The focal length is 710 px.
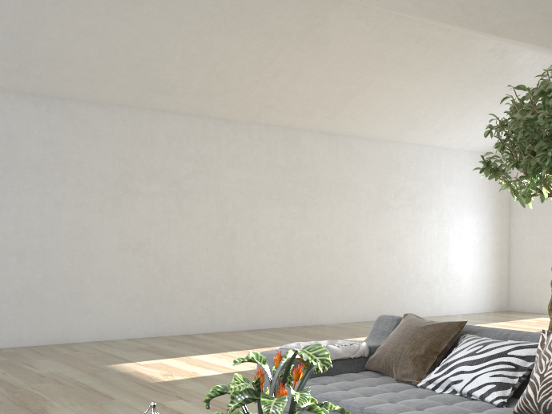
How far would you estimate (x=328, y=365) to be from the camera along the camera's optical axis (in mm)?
1919

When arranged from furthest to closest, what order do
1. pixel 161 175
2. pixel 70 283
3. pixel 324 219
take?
pixel 324 219 → pixel 161 175 → pixel 70 283

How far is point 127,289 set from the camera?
8.70 meters

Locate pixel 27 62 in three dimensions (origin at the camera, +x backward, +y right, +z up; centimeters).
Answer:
(-776, -251, 144)

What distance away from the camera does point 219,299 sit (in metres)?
9.33

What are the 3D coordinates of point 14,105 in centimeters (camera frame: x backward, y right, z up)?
(-818, -281, 107)

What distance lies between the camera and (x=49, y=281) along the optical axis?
8233mm

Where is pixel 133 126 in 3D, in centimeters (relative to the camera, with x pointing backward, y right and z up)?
(-887, -169, 94)

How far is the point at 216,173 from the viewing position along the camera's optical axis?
9421mm

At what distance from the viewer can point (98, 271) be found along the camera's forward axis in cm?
853

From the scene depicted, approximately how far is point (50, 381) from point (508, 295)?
8.85m

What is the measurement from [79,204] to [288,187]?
287 centimetres

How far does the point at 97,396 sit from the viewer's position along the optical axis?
17.1 feet

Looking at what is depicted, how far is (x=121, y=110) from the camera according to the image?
8.81 meters

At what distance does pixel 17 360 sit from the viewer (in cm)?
701

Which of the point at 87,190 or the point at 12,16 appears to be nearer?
the point at 12,16

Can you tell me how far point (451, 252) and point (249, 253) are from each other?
12.6ft

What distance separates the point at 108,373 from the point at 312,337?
10.1ft

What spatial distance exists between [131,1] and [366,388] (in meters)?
5.09

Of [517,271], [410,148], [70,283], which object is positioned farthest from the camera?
[517,271]

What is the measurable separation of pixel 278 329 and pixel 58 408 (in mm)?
4971

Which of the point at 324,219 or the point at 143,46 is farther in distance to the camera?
the point at 324,219
